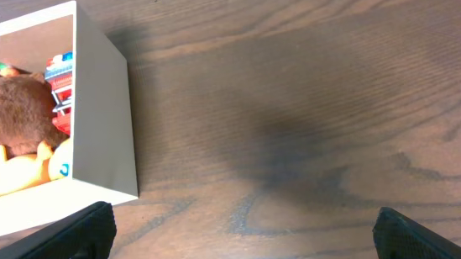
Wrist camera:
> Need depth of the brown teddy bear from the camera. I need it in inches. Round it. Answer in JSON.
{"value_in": 10}
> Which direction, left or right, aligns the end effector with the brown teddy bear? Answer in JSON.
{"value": "left"}
